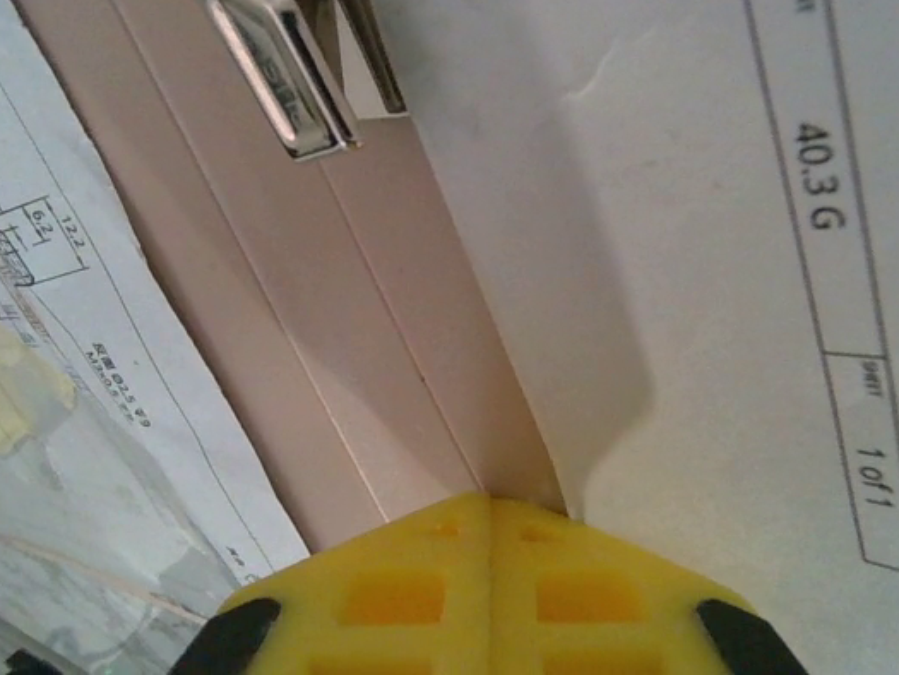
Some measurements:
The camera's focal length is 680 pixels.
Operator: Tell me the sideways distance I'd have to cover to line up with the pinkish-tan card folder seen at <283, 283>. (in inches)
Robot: 1.1 inches to the left
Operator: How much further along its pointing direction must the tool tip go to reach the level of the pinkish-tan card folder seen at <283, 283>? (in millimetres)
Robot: 11 millimetres
